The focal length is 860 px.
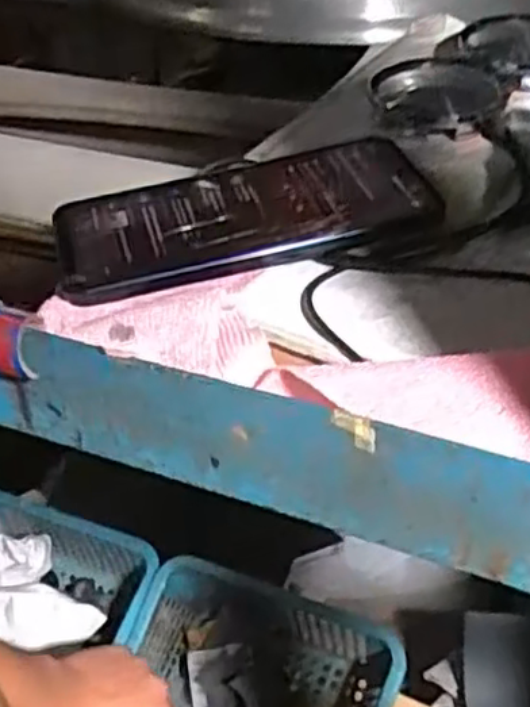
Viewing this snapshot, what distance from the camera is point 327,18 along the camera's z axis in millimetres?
731

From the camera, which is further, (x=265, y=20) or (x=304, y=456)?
(x=265, y=20)

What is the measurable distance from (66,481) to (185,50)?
590 mm

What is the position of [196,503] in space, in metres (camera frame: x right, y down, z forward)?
(-0.091, 0.199, 1.125)

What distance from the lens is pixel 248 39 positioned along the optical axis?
752 mm

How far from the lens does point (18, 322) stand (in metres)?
0.293

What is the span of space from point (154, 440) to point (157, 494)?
2.822 ft

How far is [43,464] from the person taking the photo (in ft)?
3.668

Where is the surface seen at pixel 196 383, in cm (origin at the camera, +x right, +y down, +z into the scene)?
(-2.2, 1.0, 27.5)

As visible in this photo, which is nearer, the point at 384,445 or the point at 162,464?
the point at 384,445

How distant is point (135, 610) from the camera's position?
2.401 ft

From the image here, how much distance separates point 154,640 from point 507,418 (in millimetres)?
556

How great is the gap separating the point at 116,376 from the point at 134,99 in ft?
1.123

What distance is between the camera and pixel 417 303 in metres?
0.348

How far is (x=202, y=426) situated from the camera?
0.921ft

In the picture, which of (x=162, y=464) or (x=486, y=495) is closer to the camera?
(x=486, y=495)

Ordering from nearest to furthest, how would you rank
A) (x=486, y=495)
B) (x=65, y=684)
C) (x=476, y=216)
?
(x=486, y=495), (x=476, y=216), (x=65, y=684)

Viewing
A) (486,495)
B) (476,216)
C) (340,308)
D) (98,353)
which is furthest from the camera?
(476,216)

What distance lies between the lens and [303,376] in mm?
287

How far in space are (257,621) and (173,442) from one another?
517 millimetres

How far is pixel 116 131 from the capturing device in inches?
22.84

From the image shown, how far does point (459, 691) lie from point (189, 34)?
2.123 ft

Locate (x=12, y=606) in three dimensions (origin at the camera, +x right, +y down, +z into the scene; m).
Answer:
(-0.233, 0.234, 0.767)
